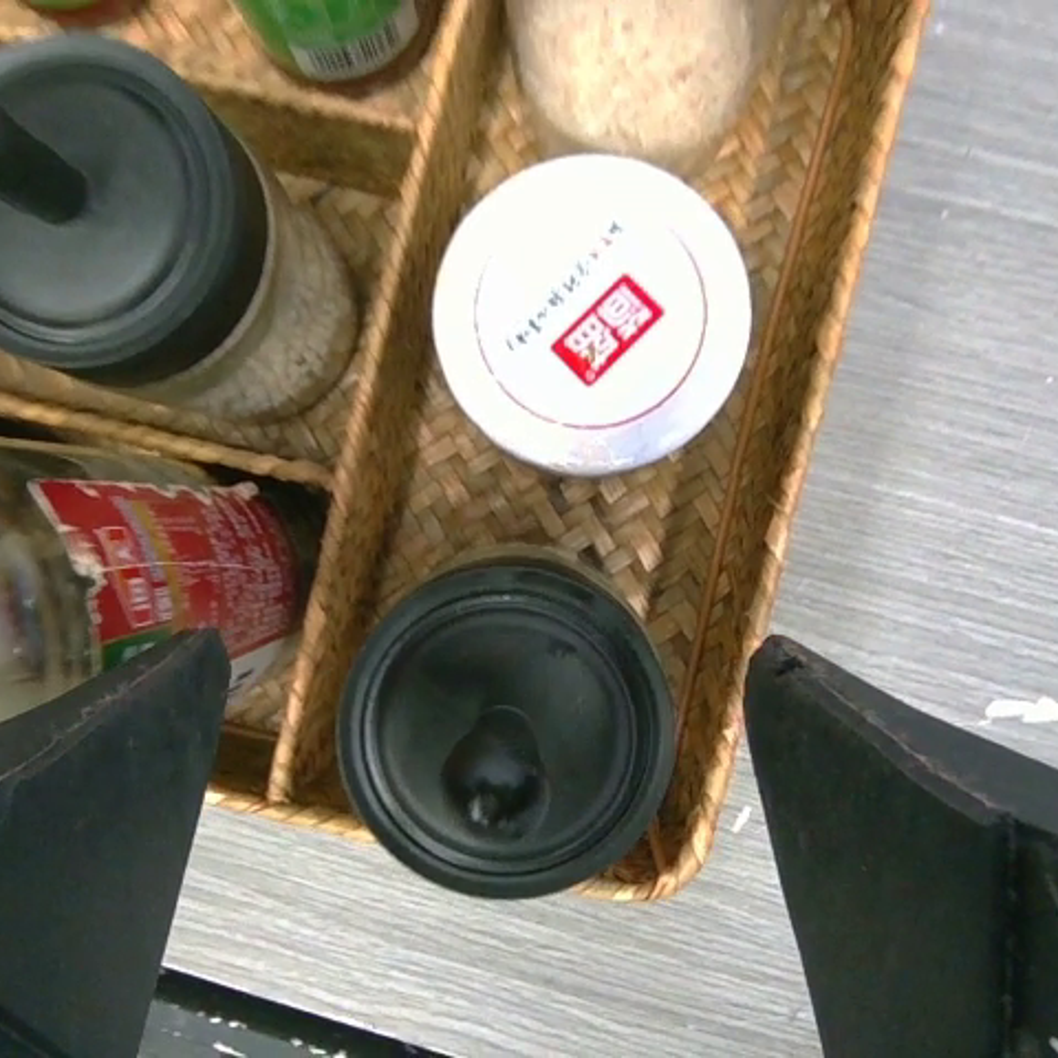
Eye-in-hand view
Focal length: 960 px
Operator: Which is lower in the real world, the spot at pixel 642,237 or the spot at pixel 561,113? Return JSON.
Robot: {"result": "spot at pixel 561,113"}
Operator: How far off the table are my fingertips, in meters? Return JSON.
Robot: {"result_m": 0.135}
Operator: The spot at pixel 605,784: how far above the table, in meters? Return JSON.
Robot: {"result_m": 0.113}
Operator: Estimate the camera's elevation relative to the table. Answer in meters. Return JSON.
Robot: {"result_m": 0.283}
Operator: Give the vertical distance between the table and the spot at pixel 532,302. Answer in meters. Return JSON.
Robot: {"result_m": 0.098}
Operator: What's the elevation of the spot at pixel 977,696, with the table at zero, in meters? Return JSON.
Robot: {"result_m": 0.000}
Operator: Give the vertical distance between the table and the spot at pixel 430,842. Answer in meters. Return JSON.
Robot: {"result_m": 0.111}
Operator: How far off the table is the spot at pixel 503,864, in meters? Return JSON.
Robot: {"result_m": 0.111}
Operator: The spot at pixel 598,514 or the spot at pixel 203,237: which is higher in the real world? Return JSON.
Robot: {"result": "spot at pixel 203,237"}
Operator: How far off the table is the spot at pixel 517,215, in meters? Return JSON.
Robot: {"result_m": 0.098}
